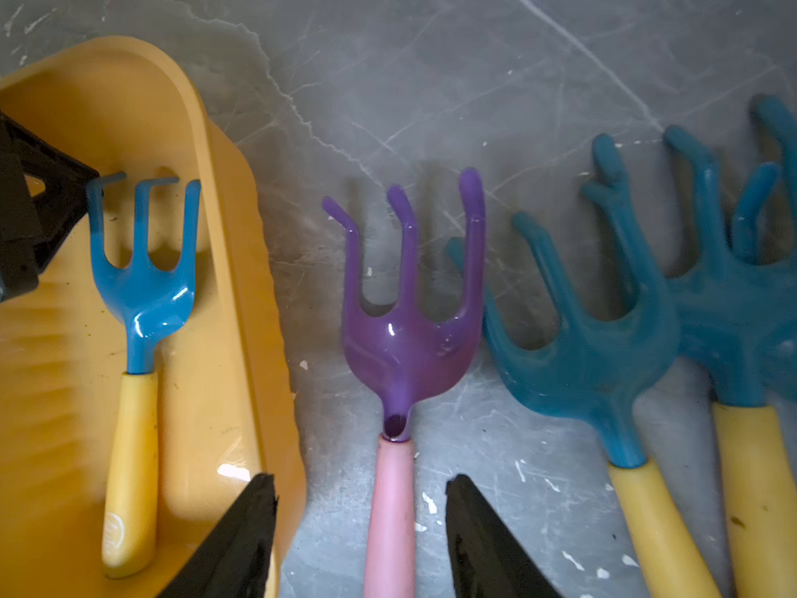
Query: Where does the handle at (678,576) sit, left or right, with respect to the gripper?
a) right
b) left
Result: a
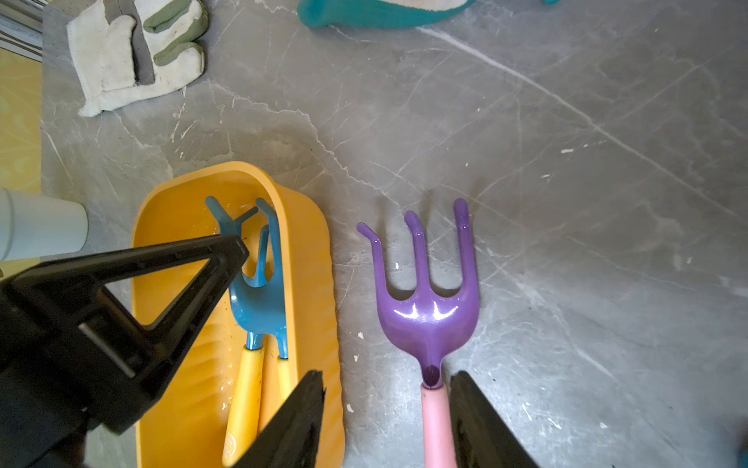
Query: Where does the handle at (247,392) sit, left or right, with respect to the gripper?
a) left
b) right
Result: a
